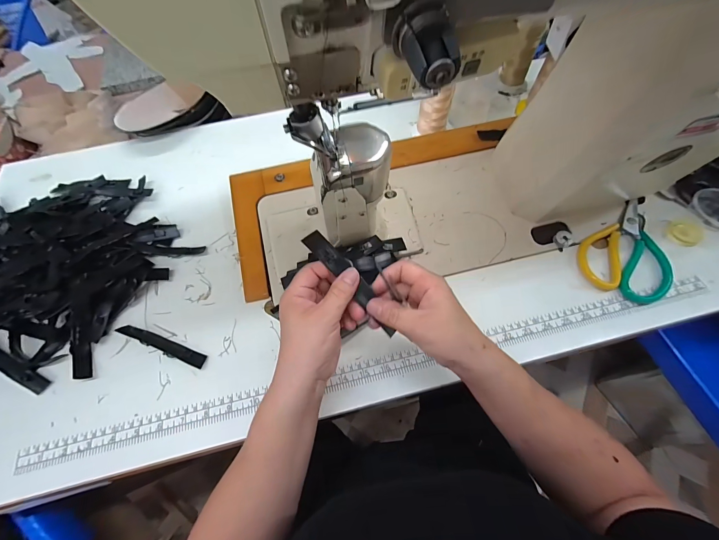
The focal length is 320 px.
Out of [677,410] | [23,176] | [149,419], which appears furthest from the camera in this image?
[677,410]

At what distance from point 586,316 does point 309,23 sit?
420mm

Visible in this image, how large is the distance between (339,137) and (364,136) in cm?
2.2

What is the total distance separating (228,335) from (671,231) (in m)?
0.595

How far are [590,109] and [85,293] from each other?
59.6 centimetres

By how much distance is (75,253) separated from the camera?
0.411 metres

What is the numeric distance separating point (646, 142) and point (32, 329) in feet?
2.319

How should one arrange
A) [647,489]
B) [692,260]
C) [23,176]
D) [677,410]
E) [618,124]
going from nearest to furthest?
[647,489], [618,124], [692,260], [23,176], [677,410]

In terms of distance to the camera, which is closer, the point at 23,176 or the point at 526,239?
the point at 526,239

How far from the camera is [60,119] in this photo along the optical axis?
645mm

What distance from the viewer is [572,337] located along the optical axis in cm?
37.8

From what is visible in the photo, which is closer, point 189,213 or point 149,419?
point 149,419

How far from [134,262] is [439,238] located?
0.414 m

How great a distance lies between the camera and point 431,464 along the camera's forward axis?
1.770 feet

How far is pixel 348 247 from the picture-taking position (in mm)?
406

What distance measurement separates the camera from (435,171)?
472 millimetres

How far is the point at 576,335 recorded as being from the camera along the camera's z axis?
0.378m

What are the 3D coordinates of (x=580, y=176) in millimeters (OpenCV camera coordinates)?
(251, -106, 362)

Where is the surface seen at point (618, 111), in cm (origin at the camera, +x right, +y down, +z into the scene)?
(23.4, -14.3, 28.8)

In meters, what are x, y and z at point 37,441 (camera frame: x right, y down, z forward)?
(-0.351, 0.186, 0.347)

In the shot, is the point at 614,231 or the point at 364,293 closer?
the point at 364,293

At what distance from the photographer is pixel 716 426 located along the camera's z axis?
62.7 centimetres

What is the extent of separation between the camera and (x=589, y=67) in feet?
0.979
